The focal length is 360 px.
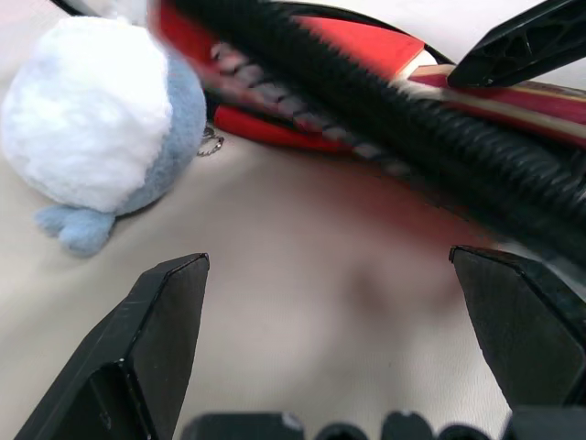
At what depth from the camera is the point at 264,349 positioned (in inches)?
4.97

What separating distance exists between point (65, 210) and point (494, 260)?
0.160m

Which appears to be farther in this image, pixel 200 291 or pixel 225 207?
pixel 225 207

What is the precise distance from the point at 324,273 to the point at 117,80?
10.8cm

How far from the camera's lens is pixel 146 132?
14.0 cm

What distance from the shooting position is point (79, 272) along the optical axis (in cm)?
14.2

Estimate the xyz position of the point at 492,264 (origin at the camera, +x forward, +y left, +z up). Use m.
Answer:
(0.085, -0.047, -0.010)

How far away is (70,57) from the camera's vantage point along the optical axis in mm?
131

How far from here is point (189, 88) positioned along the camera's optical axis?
16.0 centimetres

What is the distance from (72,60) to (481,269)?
0.152m

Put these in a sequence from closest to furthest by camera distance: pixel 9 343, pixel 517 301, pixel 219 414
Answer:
pixel 219 414
pixel 517 301
pixel 9 343

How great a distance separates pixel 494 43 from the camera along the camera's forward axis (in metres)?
0.125

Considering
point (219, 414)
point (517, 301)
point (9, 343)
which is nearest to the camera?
point (219, 414)

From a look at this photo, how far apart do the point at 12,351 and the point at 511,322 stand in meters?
0.155

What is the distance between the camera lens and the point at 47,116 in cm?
13.4

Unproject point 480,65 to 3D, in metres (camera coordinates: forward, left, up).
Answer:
(0.131, -0.069, 0.057)

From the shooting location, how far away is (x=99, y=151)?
13.9 cm

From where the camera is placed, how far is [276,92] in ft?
0.342

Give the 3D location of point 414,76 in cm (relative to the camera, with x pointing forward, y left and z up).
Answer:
(15.5, -5.3, 6.3)

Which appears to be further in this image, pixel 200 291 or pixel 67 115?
pixel 67 115

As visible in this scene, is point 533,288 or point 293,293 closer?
point 533,288

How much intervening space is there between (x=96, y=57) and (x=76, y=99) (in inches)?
0.68

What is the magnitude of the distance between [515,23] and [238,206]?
127 millimetres
